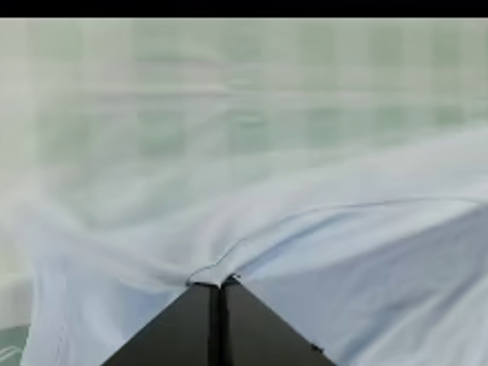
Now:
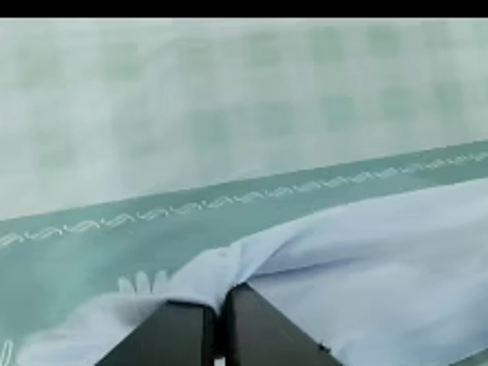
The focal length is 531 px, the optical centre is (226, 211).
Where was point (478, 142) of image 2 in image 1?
out of view
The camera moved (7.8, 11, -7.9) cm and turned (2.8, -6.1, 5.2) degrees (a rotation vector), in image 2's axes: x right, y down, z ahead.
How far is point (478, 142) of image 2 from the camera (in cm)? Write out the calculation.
In image 1: out of view, so can't triangulate
Depth ≈ 63.4 cm
